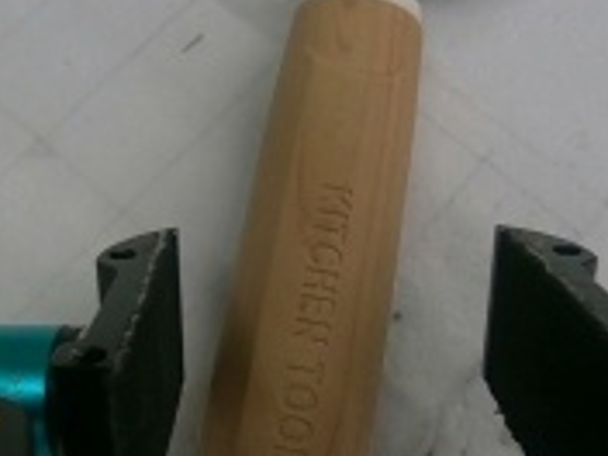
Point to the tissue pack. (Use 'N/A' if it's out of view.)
N/A
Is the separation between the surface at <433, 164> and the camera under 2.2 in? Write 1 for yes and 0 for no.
0
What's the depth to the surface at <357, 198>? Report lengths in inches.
4.2 in
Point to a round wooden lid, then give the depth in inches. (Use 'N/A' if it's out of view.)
N/A
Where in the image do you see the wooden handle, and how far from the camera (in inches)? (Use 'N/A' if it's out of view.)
<340, 157>, 4.3 in
